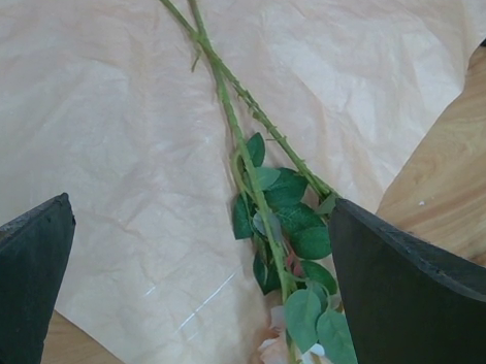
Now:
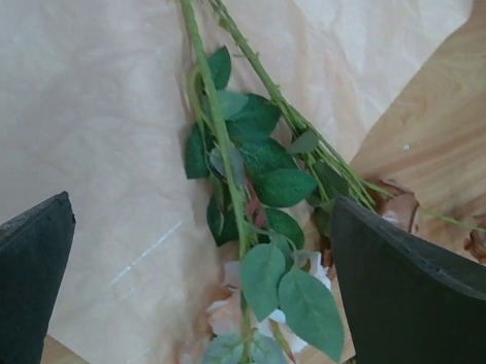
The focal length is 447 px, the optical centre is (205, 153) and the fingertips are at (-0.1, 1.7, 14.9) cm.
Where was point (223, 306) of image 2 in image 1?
[272, 344]
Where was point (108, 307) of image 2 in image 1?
[178, 348]
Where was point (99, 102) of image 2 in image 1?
[165, 183]
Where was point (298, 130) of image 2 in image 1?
[323, 195]
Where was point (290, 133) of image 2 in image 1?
[317, 197]
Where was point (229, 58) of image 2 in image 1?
[263, 141]
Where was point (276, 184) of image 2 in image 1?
[308, 239]
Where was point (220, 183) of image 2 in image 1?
[262, 241]
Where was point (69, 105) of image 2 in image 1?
[143, 186]
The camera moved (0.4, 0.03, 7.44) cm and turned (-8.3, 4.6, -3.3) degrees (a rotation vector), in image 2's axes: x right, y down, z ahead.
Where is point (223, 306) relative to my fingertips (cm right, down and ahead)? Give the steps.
Match in image 1: (272, 344)
Lens distortion: small
With the camera's turn undone = (272, 344) rotated by (8.3, -4.6, 3.3) degrees = (225, 273)
Shift in y = 273 − 306 = -33 px
Pixels from centre = 273 − 153 = 120 px
Depth = (focal length × move down − pixels from centre × move ahead) ÷ shift = (447 × 0.03 − 120 × 7.44) ÷ (-33) = (13.41 − 892.8) ÷ (-33) = -879.39 ÷ (-33) = 26.6 cm
Right of the camera = (x − centre x) × depth ÷ focal length = (223 − 205) × 26.6 ÷ 447 = 1.1 cm
Down from the camera = (y − centre y) × depth ÷ focal length = (306 − 153) × 26.6 ÷ 447 = 9.1 cm
From the fingertips = (right, down, depth) − fingertips = (1.1, 9.1, 26.6) − (-0.1, 1.7, 14.9) = (1.2, 7.4, 11.7) cm
Would closing now pinch that exact spot? no
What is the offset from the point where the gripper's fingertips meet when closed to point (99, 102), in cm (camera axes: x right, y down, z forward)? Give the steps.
Match in image 1: (165, 183)
Lens distortion: small
With the camera's turn undone = (165, 183) rotated by (8.3, -4.6, 3.3) degrees = (129, 115)
Shift in x = 129 − 99 = 30 px
Pixels from centre = 129 − 205 = -76 px
Depth = (focal length × move right − pixels from centre × move ahead) ÷ shift = (447 × 0.4 − (-76) × 7.44) ÷ 30 = (178.8 − (-565.44)) ÷ 30 = 744.24 ÷ 30 = 24.8 cm
Right of the camera = (x − centre x) × depth ÷ focal length = (99 − 205) × 24.8 ÷ 447 = -5.9 cm
Down from the camera = (y − centre y) × depth ÷ focal length = (102 − 153) × 24.8 ÷ 447 = -2.8 cm
From the fingertips = (right, down, depth) − fingertips = (-5.9, -2.8, 24.8) − (-0.1, 1.7, 14.9) = (-5.8, -4.5, 9.9) cm
Would closing now pinch that exact spot? no
